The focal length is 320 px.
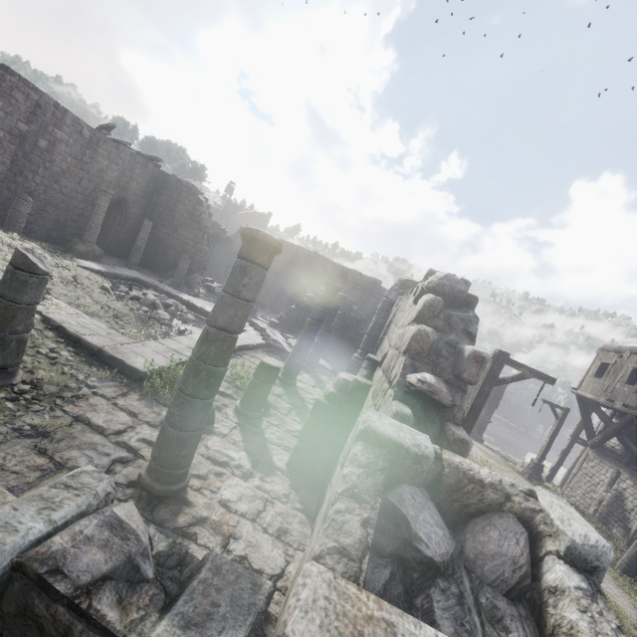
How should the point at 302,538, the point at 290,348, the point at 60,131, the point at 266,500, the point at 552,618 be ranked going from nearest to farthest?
the point at 552,618 < the point at 302,538 < the point at 266,500 < the point at 290,348 < the point at 60,131

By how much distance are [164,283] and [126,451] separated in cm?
1663

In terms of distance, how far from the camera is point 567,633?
140 cm

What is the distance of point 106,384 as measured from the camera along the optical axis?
668 centimetres

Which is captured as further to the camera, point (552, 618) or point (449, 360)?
point (449, 360)

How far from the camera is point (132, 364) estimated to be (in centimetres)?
728

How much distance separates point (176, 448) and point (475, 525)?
393 cm

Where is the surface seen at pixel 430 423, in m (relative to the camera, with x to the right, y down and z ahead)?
(1.14, 1.07, 3.24)

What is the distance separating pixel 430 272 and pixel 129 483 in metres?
5.71

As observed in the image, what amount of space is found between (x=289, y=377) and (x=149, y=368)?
4933 millimetres

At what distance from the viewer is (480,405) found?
8000 millimetres

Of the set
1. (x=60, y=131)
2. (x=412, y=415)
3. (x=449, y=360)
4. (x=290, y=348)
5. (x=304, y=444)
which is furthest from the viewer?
(x=60, y=131)

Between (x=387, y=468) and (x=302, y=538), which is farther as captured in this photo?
(x=302, y=538)

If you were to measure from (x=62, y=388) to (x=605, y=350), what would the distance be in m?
24.1

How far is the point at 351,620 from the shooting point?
1146 millimetres

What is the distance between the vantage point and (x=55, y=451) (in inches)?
178

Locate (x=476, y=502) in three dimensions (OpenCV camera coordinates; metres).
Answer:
(0.96, 1.12, 1.94)

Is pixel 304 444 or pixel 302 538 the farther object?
pixel 304 444

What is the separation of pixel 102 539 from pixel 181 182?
25.7 meters

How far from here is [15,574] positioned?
157 centimetres

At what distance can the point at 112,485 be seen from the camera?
7.25ft

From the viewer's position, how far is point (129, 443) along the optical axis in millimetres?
5324

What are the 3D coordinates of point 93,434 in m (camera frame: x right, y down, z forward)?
(-3.64, 1.87, 5.15)
